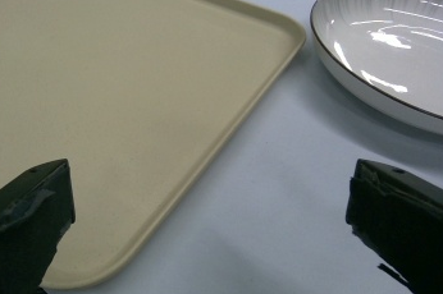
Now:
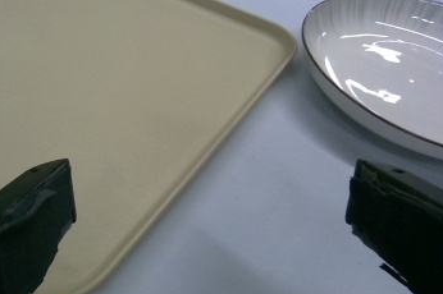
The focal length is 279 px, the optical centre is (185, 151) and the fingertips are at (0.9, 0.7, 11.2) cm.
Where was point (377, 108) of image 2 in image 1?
[390, 92]
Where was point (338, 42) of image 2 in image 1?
[347, 30]
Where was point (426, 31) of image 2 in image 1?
[437, 15]
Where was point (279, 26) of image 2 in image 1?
[287, 16]
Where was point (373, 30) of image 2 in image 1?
[381, 16]
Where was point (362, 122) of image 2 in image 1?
[376, 104]
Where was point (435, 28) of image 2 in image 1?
out of view
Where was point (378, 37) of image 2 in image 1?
[387, 23]
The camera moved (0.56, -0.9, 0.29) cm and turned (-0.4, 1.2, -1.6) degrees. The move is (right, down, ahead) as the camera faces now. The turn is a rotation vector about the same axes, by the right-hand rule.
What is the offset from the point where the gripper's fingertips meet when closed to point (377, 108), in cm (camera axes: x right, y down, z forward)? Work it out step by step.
Match in image 1: (390, 92)
Lens distortion: small
Corrected for the turn = (390, 92) rotated by (0.4, -1.2, 1.6) degrees = (383, 96)
Shift in y = 96 - 108 = -12 px
Pixels from centre = 96 - 151 = -55 px
Depth = (focal length * move down - pixels from centre * move ahead) / shift = (279 * (-0.9) - (-55) * 0.29) / (-12) = (-251.1 - (-15.95)) / (-12) = -235.15 / (-12) = 19.6 cm
Right of the camera: about 13.7 cm
Down from the camera: about -3.1 cm
From the fingertips = (right, down, depth) - fingertips = (13.7, -3.1, 19.6) - (0.9, 0.7, 11.2) = (12.8, -3.8, 8.4) cm
Would the fingertips close on that exact spot? no
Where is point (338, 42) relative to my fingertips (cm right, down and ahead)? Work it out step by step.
Match in image 1: (347, 30)
Lens distortion: small
Corrected for the turn = (347, 30) rotated by (0.4, -1.2, 1.6) degrees = (343, 34)
Shift in y = 34 - 42 = -8 px, too small to triangulate
Depth: about 23.7 cm
Right of the camera: about 13.2 cm
Down from the camera: about -9.4 cm
From the fingertips = (right, down, depth) - fingertips = (13.2, -9.4, 23.7) - (0.9, 0.7, 11.2) = (12.3, -10.1, 12.5) cm
Would the fingertips close on that exact spot? no
